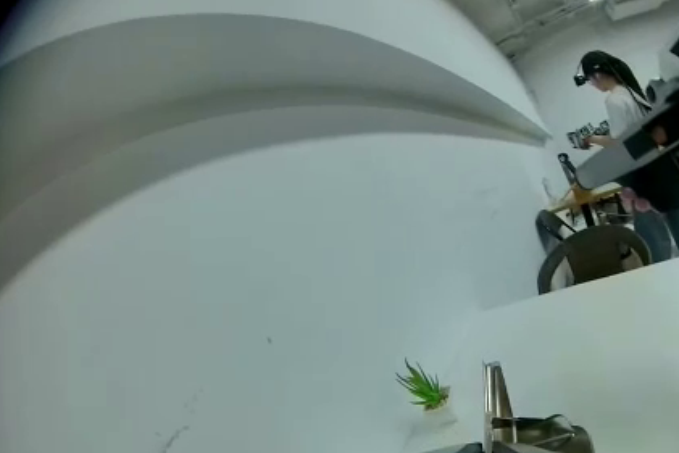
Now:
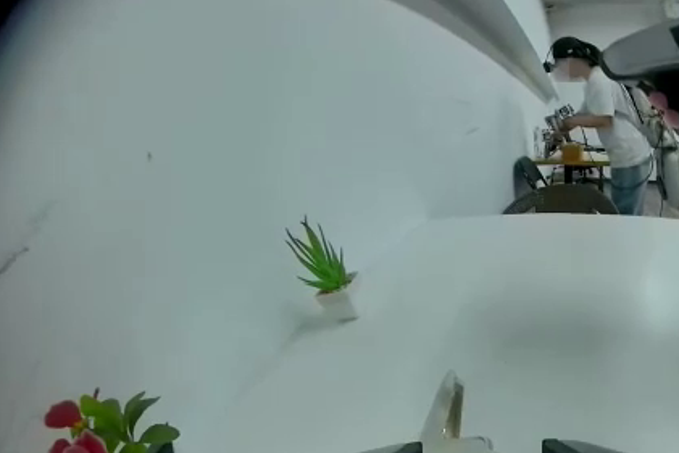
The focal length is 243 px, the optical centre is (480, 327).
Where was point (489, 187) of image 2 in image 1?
[520, 253]
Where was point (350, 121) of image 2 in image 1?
[404, 258]
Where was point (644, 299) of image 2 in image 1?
[673, 361]
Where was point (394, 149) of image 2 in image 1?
[441, 264]
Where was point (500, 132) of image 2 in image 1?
[517, 200]
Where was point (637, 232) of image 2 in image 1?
[662, 285]
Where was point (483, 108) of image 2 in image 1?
[495, 188]
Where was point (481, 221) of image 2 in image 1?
[526, 305]
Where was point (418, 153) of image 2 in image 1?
[459, 259]
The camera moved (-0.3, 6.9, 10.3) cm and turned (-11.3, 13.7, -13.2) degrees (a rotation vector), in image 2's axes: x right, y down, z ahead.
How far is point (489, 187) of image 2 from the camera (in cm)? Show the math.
In image 1: (520, 253)
Lens distortion: too large to triangulate
Estimated depth: about 99.2 cm
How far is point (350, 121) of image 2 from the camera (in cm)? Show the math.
In image 1: (404, 258)
Lens distortion: too large to triangulate
Estimated depth: about 32.6 cm
